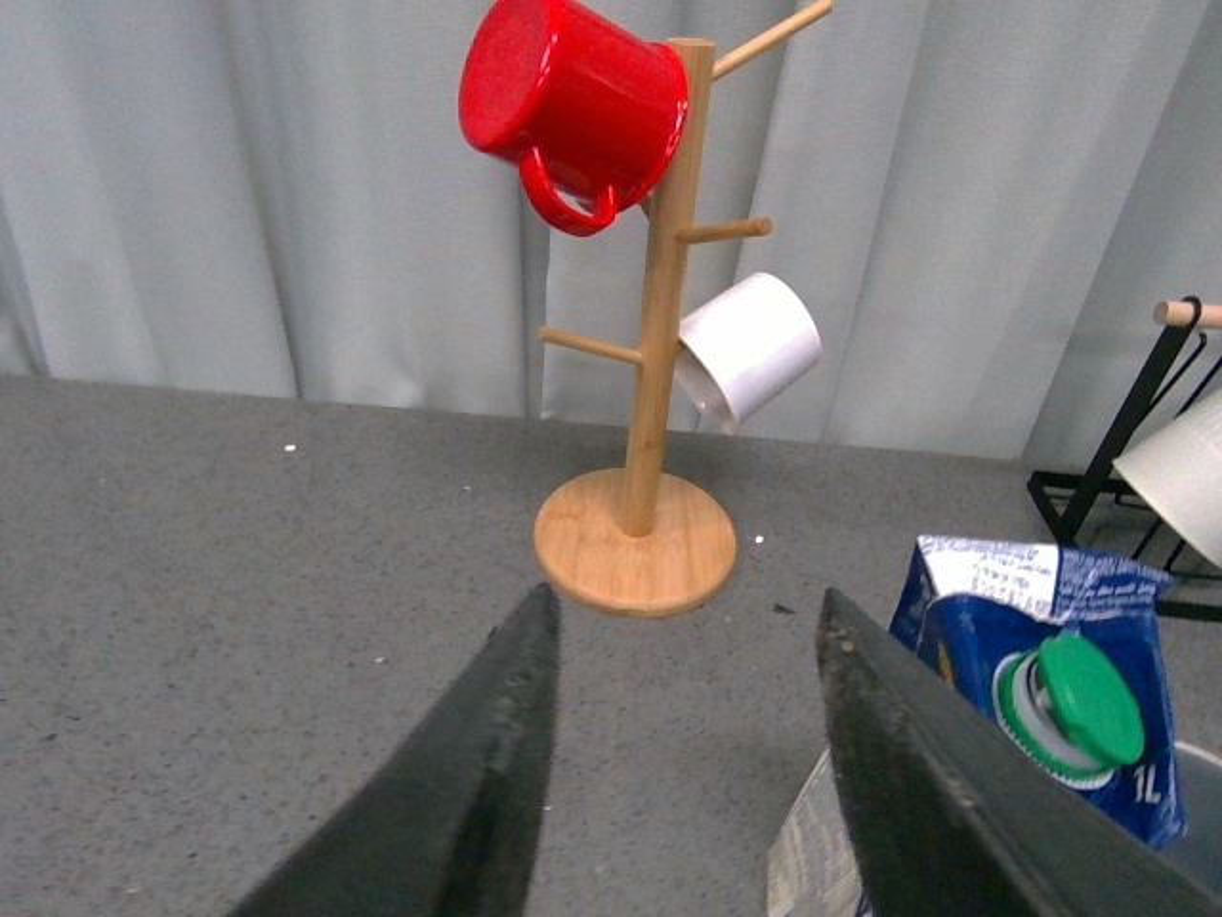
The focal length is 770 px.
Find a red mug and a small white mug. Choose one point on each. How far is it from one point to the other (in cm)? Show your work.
Red mug: at (575, 96), depth: about 28.3 cm
Small white mug: at (753, 348), depth: about 40.1 cm
Difference across the image: about 11.6 cm
Depth difference = 40.1 - 28.3 = 11.8 cm
Distance = sqrt(difference across the image^2 + depth difference^2) = sqrt(11.6^2 + 11.8^2) = 16.5 cm
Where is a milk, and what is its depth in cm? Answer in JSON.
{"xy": [1070, 671], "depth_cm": 17.0}
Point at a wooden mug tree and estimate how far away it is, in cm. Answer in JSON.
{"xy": [650, 383], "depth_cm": 41.2}
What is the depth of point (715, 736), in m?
0.381
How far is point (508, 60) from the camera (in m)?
0.291
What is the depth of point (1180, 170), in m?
0.492
